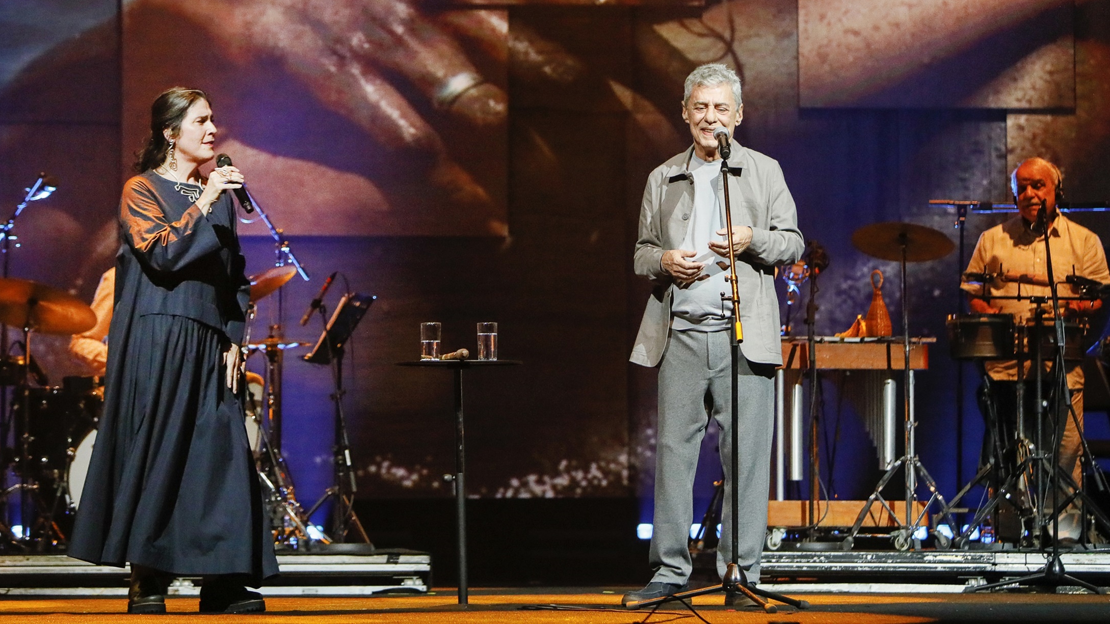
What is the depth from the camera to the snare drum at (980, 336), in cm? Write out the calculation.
Edge pixels: (948, 337), (1013, 337)
Physical size across the view ≈ 24.2 cm
Apparent size = 1013 - 948 = 65 px
Focal length ≈ 3810 px
Distance = focal length · physical size / apparent size = 3810 · 24.2 / 65 = 1418.5 cm
